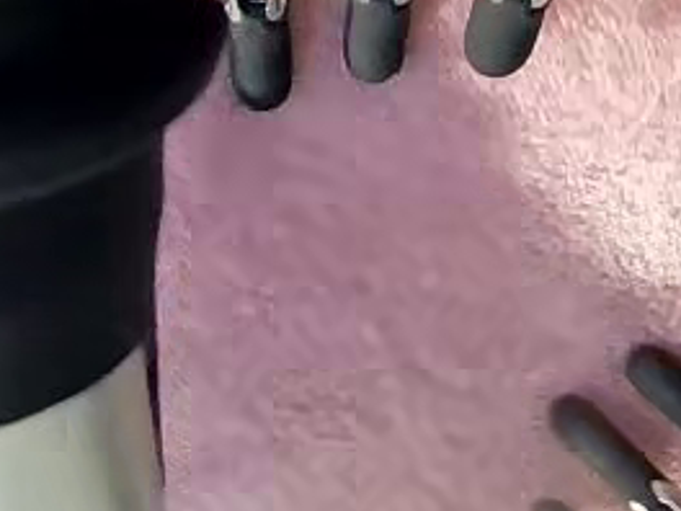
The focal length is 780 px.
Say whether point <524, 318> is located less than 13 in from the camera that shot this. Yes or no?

yes

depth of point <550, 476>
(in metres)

0.224 m

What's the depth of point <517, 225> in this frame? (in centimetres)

19.8 cm

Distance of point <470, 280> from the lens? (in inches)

7.9 in

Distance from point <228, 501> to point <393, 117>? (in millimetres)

114 mm

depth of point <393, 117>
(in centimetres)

18.5 cm

